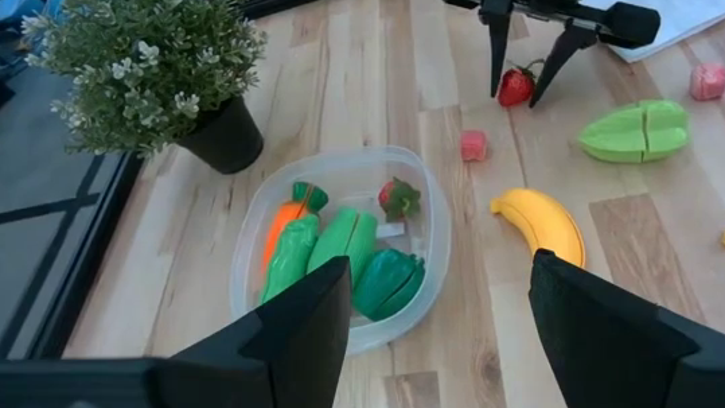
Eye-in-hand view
Q1. After swapping the plant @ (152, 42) with the small strawberry @ (397, 197), is the small strawberry @ (397, 197) on the left or right side of the plant, as seen by the camera?
A1. left

Q2. Is the horizontal gap from the plant to the right edge bigger than half the image width?
A2. yes

